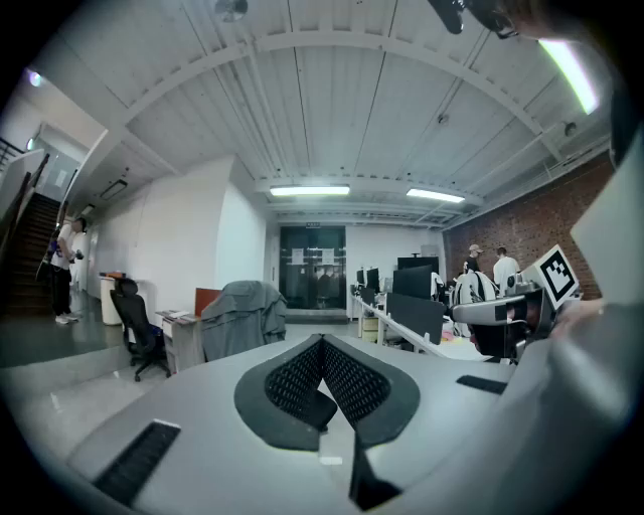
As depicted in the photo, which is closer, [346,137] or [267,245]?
[346,137]

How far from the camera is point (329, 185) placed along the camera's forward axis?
2064mm

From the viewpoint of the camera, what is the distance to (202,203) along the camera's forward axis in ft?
5.508

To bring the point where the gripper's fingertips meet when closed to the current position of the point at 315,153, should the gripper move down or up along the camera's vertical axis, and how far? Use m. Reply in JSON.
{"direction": "up", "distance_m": 1.575}

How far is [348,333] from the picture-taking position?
121.96 inches

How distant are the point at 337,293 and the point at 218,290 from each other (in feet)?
10.153

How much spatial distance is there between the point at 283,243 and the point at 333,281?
1805 millimetres

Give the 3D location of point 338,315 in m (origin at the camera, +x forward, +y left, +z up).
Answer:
(3.968, -0.480, -1.526)

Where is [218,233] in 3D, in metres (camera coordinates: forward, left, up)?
(1.630, 1.232, 0.307)

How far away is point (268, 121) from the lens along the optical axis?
4.435 ft

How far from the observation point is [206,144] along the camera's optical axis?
1495 mm

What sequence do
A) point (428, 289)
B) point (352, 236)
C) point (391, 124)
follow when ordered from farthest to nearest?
point (352, 236) > point (391, 124) > point (428, 289)

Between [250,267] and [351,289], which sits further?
[351,289]

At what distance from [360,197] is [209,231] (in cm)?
291.2

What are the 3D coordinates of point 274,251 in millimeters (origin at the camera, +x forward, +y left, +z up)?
(4072, 1280, 198)

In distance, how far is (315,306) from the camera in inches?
160.75

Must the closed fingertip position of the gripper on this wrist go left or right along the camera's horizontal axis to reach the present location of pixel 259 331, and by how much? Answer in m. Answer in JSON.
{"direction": "left", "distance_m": 0.399}

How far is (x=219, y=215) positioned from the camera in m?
1.645

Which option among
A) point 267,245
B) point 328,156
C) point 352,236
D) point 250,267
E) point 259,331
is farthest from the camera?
point 352,236

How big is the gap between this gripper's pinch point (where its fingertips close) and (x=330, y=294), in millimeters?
4114

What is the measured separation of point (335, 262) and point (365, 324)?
6.680ft

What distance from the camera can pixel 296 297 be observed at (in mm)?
4145

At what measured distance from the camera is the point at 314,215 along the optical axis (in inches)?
159.66

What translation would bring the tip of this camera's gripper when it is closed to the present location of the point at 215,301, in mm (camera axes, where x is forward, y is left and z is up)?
(675, 632, -197)

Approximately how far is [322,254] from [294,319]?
75.50 inches

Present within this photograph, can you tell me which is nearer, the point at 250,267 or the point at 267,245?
the point at 250,267

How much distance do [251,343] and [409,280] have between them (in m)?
1.357
